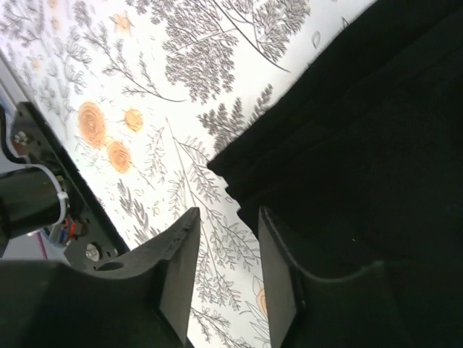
<question>Would the hand remain short of the fabric at pixel x=145, y=86 following a 200 millimetres forward move along its axis?</question>
<answer>No</answer>
<question>In order to align with the fabric at pixel x=145, y=86, should the arm translate left or right? Tell me briefly.</question>
<answer>Left, as far as I can tell.</answer>
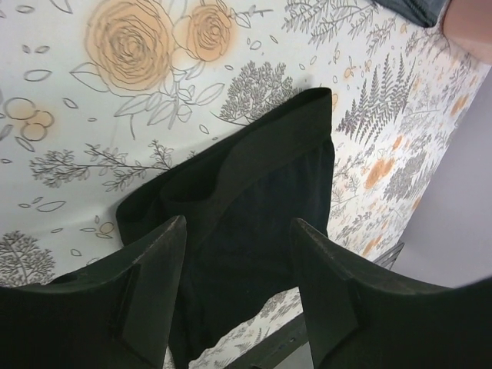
<question>Would the hand remain short of the black fabric at pixel x=240, y=192 following a 20 millimetres forward move along its axis?</question>
<answer>Yes</answer>
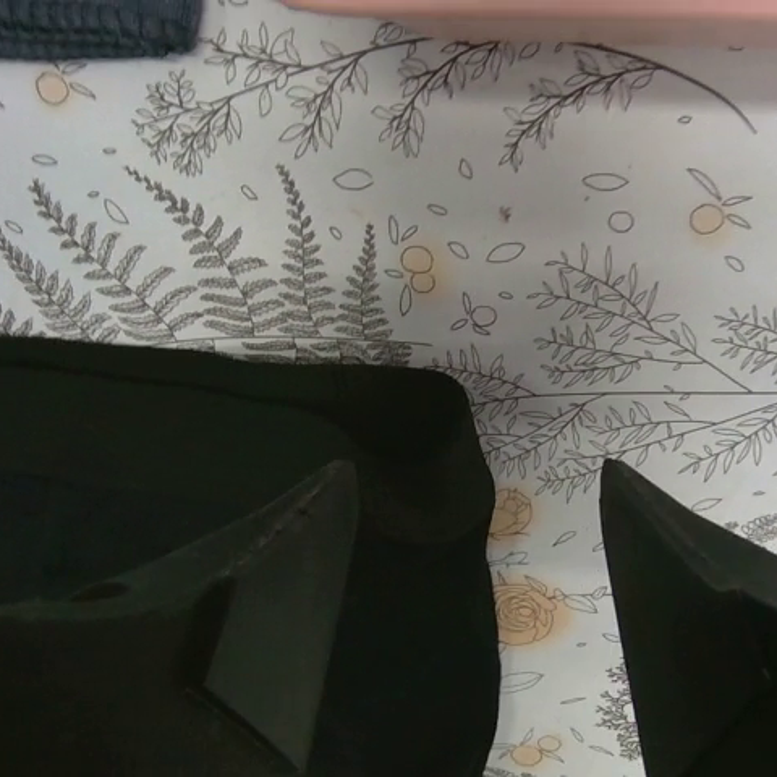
<question>Would the hand remain short of the black fabric at pixel x=2, y=28 following a 200 millimetres forward move along its axis?</question>
<answer>No</answer>
